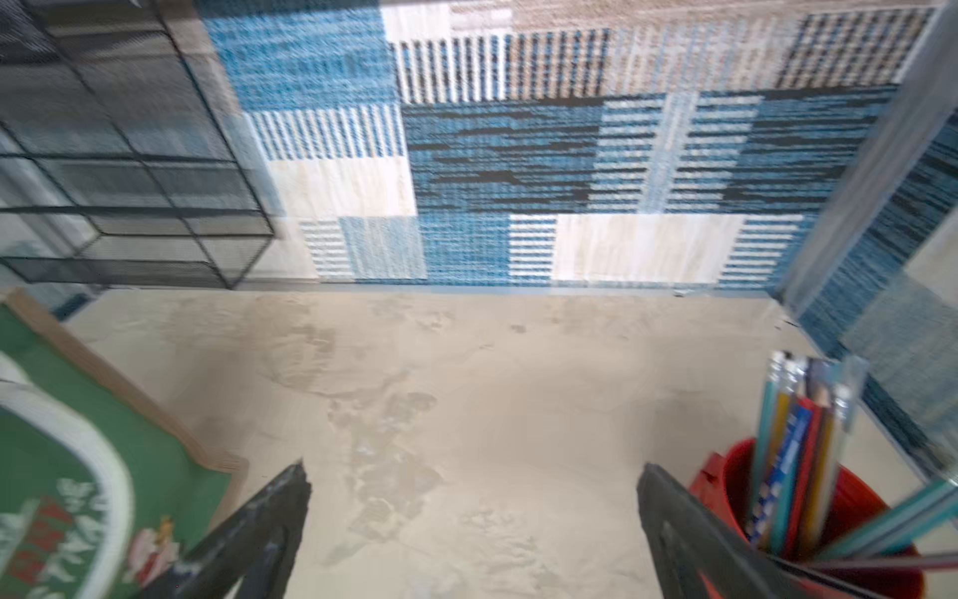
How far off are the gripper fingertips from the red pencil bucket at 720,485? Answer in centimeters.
about 20.7 cm
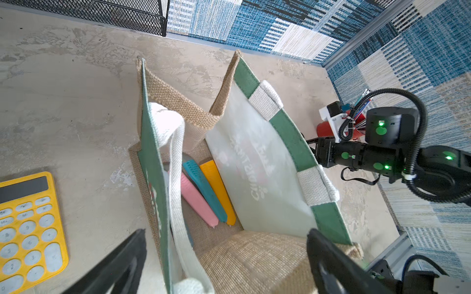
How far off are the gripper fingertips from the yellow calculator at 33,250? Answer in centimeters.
about 30.8 cm
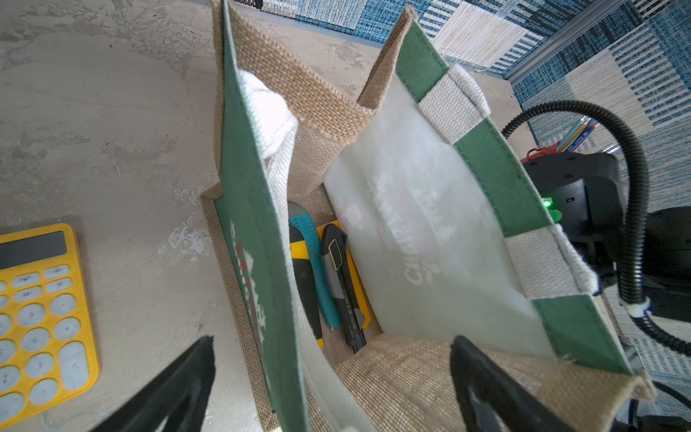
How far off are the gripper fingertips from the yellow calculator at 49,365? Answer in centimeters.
about 26.4 cm
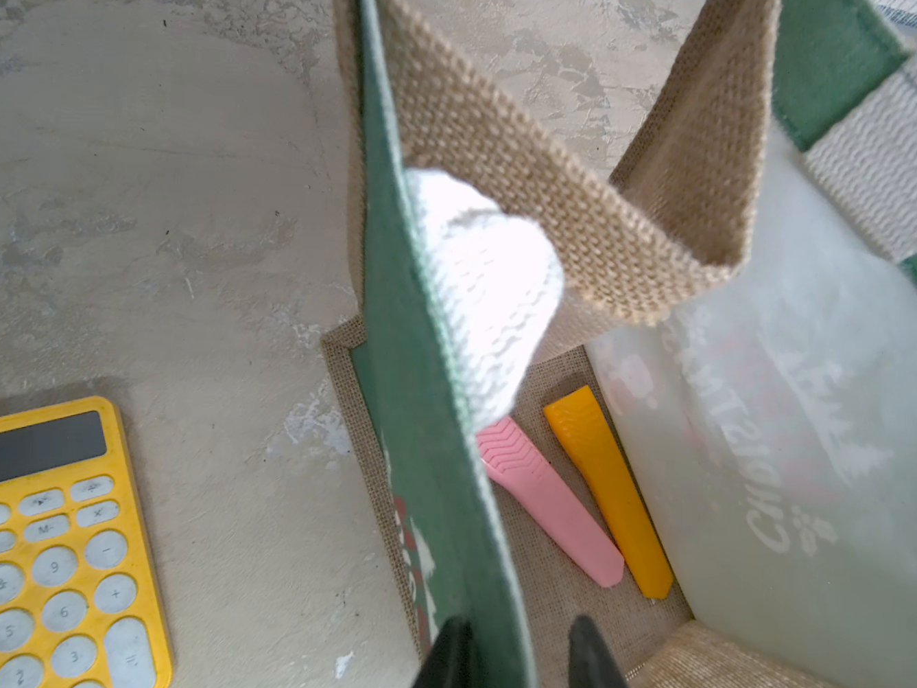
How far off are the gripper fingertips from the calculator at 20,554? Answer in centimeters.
about 25.1 cm
